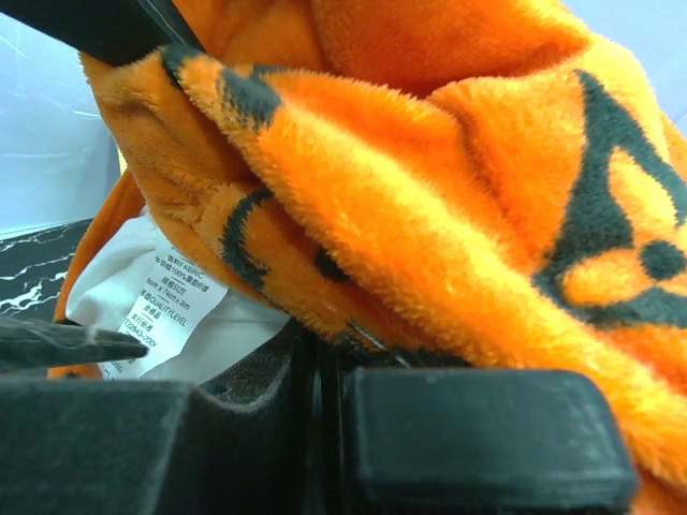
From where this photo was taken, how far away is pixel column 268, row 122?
About 3.2 inches from the camera.
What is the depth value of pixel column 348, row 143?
Somewhere near 3.1 inches.
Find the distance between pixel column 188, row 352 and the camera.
About 5.1 inches.
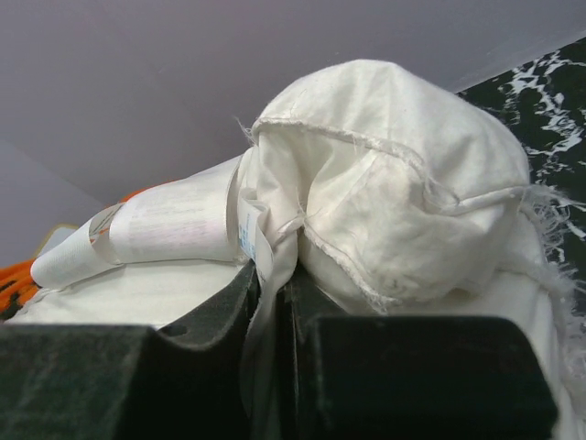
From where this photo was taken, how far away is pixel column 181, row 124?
About 24.3 inches from the camera.
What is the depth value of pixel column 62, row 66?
Somewhere near 22.1 inches.
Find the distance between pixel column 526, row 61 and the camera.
About 17.3 inches.
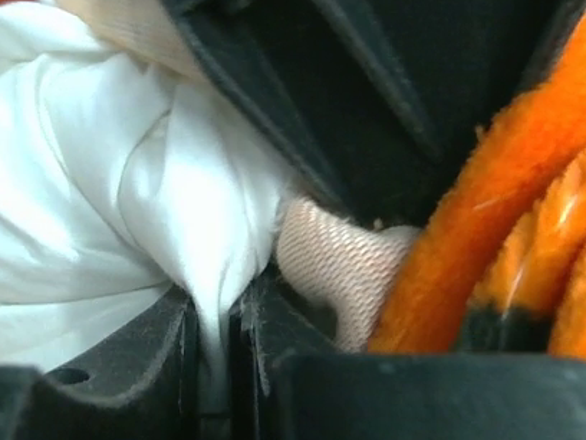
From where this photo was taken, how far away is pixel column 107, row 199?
About 4.9 inches from the camera.
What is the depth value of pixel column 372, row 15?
Somewhere near 3.6 inches.
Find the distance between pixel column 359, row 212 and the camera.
About 4.5 inches.
